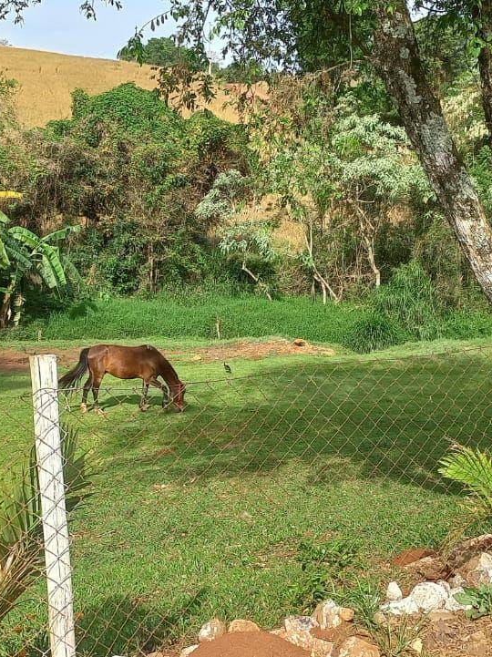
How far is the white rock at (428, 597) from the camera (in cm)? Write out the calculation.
Edges: (407, 597), (449, 597)
Actual size ≈ 19.4 cm
Size in pixels = 449 - 407 = 42 px
Focal length ≈ 820 px
Distance from the camera = focal length × actual size / size in pixels = 820 × 19.4 / 42 = 378.8 cm
